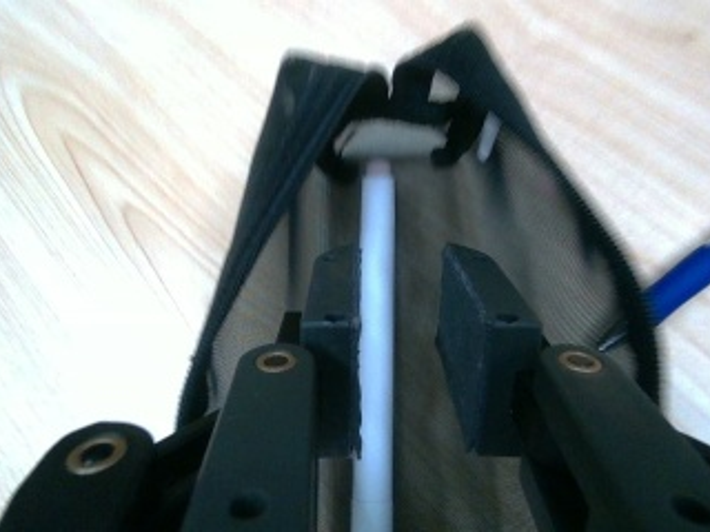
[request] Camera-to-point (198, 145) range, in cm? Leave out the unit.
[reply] 21
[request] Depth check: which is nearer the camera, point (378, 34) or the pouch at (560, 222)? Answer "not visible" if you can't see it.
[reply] pouch at (560, 222)
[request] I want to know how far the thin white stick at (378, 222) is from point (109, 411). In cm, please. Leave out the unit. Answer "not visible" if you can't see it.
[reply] 12
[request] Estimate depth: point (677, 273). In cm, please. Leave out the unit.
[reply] 16
